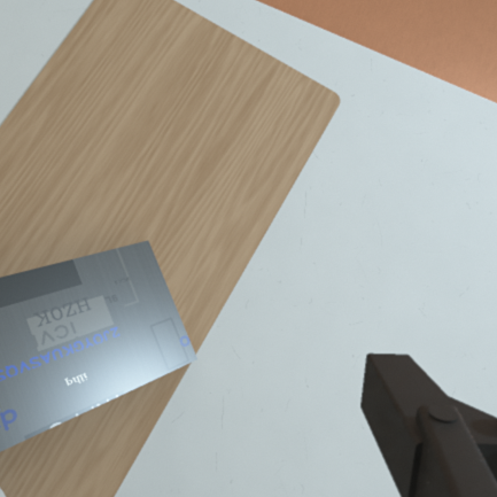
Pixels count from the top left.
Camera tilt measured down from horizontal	77°
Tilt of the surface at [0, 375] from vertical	57°
